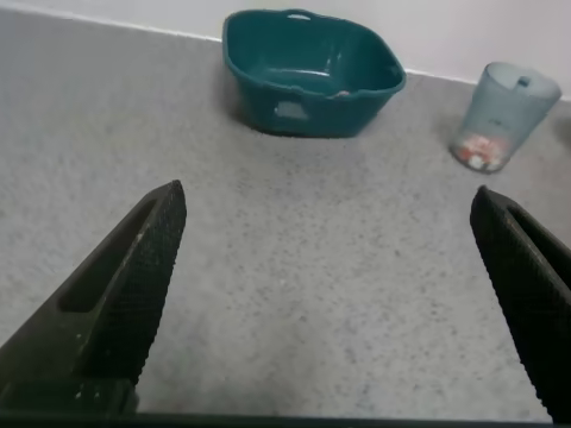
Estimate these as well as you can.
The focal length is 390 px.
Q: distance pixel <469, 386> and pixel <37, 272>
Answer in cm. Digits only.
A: 33.5
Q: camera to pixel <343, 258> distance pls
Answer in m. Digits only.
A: 0.346
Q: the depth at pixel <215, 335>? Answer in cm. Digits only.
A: 27.9
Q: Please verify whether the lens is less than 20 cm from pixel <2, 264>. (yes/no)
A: No.
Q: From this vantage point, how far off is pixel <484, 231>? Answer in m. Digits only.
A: 0.112
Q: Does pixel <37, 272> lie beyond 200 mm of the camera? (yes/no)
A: Yes.
